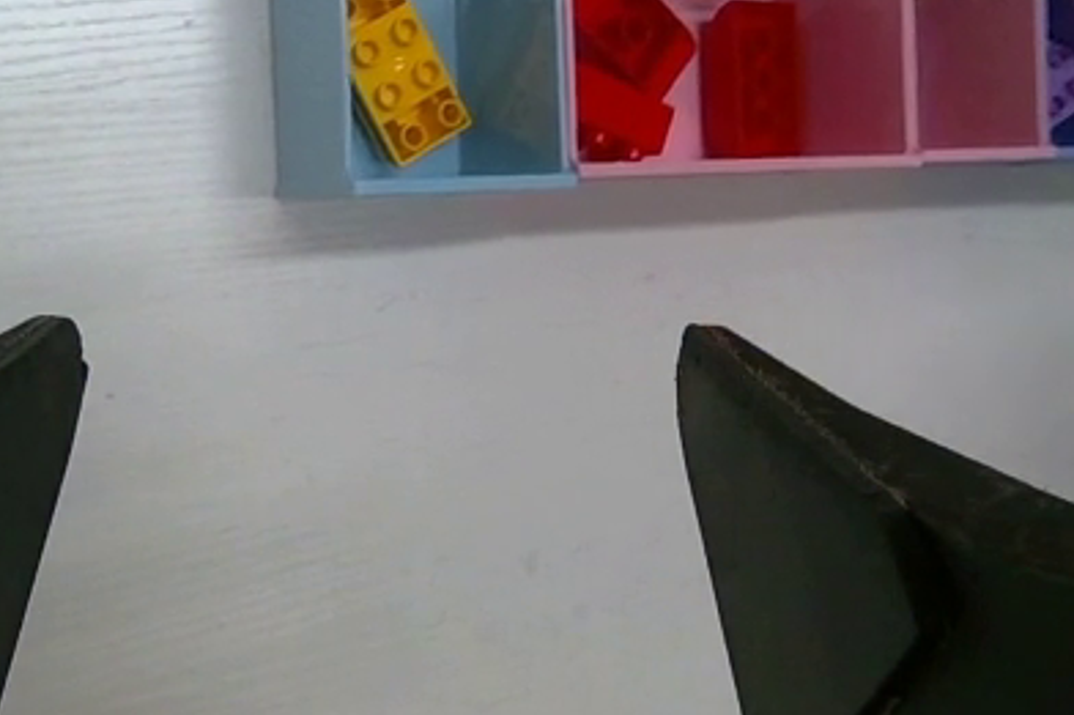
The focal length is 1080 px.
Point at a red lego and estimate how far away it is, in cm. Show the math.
Location: (752, 72)
Opposite edges: (752, 1), (752, 157)
Size in the image = 157 - 1 = 156 px
Actual size ≈ 6.2 cm
Depth = focal length · actual size / size in the image = 1080 · 6.2 / 156 = 42.9 cm
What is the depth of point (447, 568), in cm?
39.7
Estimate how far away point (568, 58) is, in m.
0.336
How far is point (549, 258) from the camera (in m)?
0.416
